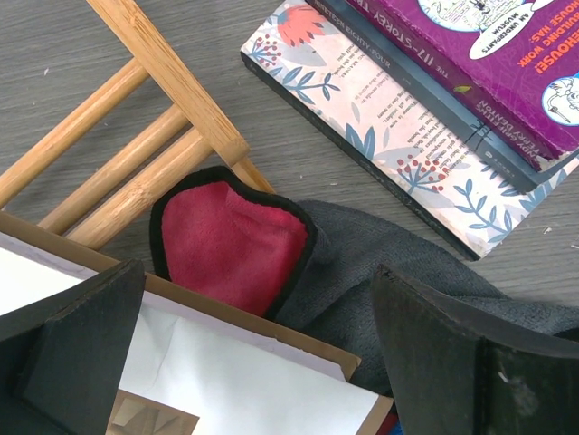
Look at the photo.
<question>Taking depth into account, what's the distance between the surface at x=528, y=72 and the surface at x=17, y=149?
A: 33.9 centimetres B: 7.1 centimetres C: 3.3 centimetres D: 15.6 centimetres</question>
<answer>A: 33.9 centimetres</answer>
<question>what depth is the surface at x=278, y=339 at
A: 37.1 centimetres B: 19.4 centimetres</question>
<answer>B: 19.4 centimetres</answer>
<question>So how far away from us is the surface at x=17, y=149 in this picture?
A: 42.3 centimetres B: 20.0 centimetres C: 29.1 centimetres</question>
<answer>C: 29.1 centimetres</answer>
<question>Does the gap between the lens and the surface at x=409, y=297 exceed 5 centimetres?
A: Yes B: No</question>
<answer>A: Yes</answer>
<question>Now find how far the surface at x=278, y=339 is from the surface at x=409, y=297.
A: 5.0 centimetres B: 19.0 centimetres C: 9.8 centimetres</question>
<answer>C: 9.8 centimetres</answer>
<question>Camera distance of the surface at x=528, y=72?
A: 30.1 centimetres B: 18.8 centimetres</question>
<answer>B: 18.8 centimetres</answer>
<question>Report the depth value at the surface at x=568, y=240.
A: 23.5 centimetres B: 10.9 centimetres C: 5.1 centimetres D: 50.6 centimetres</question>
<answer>A: 23.5 centimetres</answer>
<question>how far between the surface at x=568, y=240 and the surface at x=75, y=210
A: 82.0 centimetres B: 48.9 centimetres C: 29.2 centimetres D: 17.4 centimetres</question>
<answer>C: 29.2 centimetres</answer>
